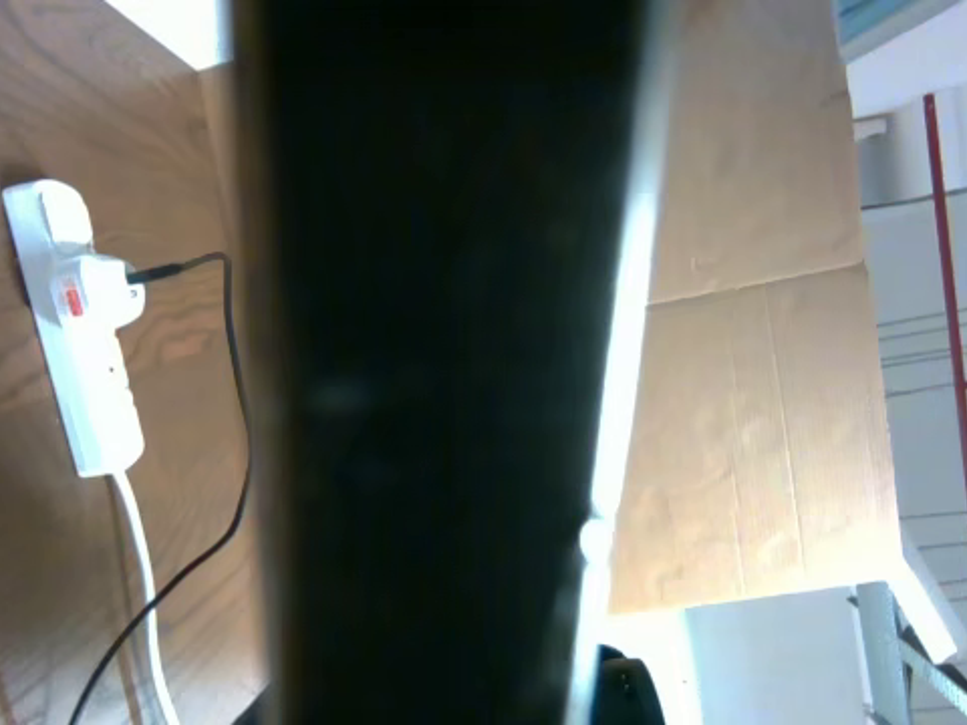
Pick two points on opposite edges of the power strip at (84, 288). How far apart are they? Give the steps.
True size ≈ 20.2 cm
Endpoints: (57, 183), (130, 465)
Apparent size = √((130 − 57)² + (465 − 183)²) = 291 px
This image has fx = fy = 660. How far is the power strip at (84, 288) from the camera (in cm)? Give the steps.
Depth = focal length × true size ÷ apparent size = 660 × 20.2 ÷ 291 = 45.8 cm
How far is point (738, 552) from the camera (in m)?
0.84
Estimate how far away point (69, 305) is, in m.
0.42
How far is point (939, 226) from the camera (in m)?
2.71
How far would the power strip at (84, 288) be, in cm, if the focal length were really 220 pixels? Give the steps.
Depth = focal length × true size ÷ apparent size = 220 × 20.2 ÷ 291 = 15.3 cm
